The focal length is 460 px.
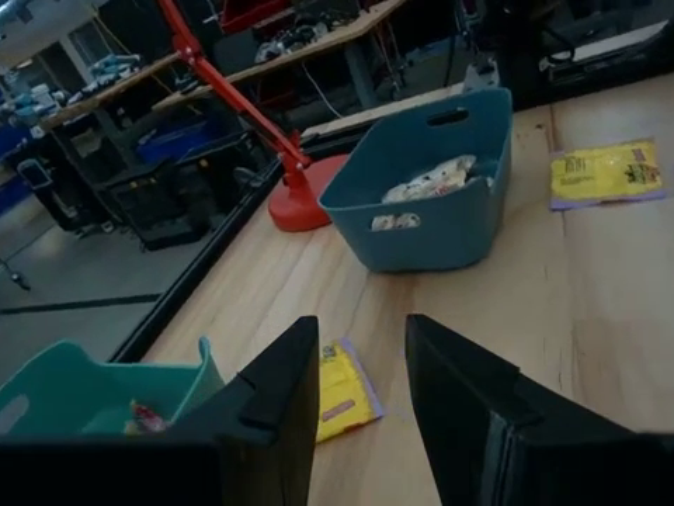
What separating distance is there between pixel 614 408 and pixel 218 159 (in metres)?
2.43

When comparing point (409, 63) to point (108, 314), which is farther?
point (409, 63)

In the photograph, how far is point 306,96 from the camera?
10.859 ft

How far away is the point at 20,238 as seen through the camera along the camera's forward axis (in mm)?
4049

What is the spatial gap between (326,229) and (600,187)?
271 mm

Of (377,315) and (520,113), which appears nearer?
(377,315)

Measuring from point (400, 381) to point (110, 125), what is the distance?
3.52 metres

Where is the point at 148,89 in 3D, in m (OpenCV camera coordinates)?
(-1.498, -1.297, 3.525)

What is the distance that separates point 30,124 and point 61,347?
3.77 meters

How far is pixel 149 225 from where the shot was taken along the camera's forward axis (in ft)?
9.74

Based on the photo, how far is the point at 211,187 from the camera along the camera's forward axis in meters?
2.58

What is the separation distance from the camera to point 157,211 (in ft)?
9.40

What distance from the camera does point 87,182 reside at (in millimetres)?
3373

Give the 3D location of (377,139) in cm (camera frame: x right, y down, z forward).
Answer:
(4.3, -12.2, 49.4)

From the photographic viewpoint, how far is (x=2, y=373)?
7.873 feet

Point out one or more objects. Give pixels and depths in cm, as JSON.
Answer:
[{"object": "teal bin", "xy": [73, 394], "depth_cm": 37.3}]

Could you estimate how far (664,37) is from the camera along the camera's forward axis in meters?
0.50
